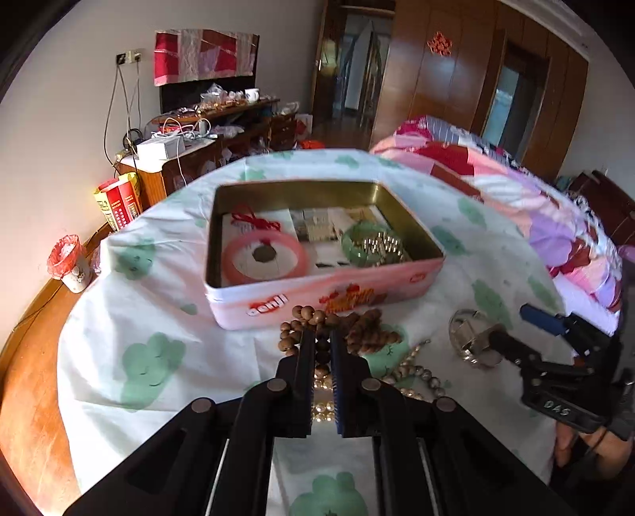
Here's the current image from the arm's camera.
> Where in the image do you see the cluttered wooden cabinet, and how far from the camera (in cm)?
<206, 135>, 105.0 cm
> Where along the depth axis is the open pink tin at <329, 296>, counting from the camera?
About 17.3 cm
